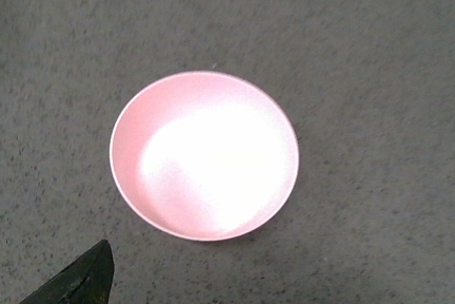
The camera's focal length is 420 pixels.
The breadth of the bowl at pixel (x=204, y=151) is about 0.121 meters.
